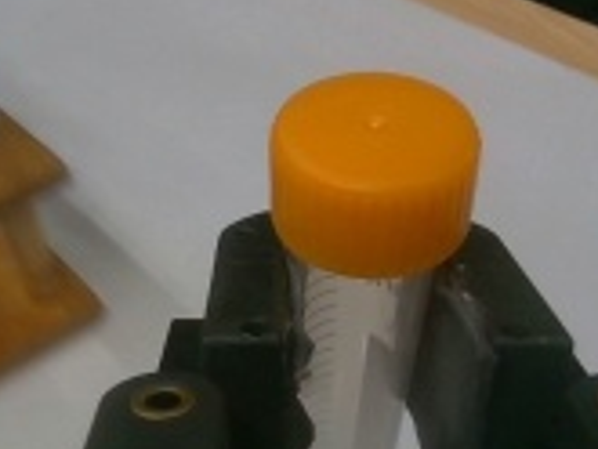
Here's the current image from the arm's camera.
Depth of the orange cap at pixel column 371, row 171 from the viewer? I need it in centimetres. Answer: It's about 6.3 cm away.
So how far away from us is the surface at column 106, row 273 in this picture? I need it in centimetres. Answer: Around 36.7 cm.
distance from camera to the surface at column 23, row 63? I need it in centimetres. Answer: About 51.2 cm from the camera.
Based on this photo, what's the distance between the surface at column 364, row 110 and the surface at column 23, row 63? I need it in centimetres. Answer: About 49.1 cm, straight-line.
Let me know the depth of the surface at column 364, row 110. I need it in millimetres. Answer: 68 mm or so.
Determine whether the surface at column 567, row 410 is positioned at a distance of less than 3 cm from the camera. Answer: No.
